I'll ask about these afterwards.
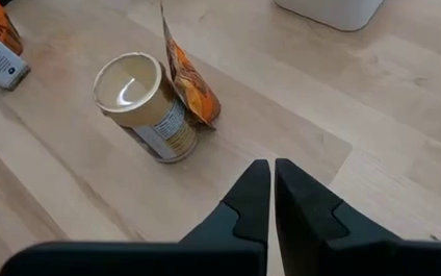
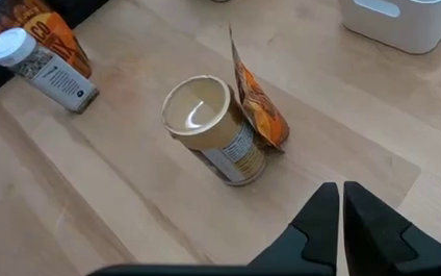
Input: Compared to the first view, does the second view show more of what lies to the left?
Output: yes
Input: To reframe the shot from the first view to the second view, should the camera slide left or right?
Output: left
